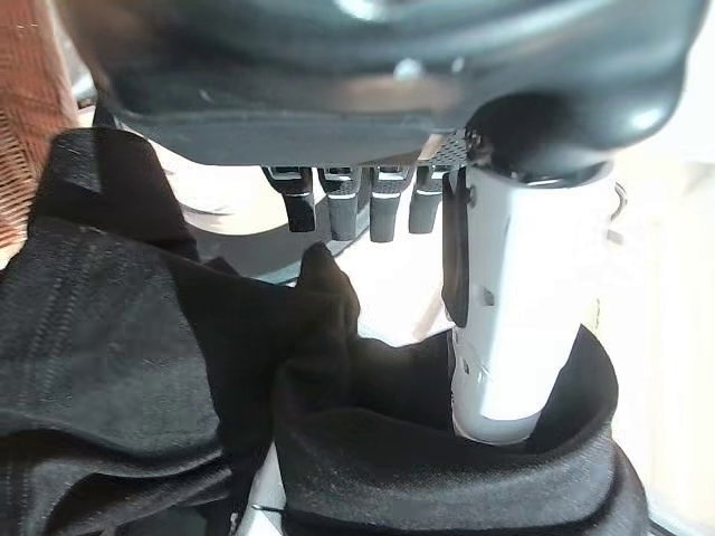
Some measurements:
How far off is the spot at pixel (26, 146) from whoever took this picture? Roughly is fine. Tell me briefly.
Roughly 36 cm.
Could you estimate how far the spot at pixel (39, 115) is from the camera? Roughly is fine. Tell me briefly.
Close to 33 cm.
Quick check: how far is the spot at pixel (39, 115) from the spot at pixel (26, 146)? Roughly is fine. Tell me briefly.
Around 5 cm.
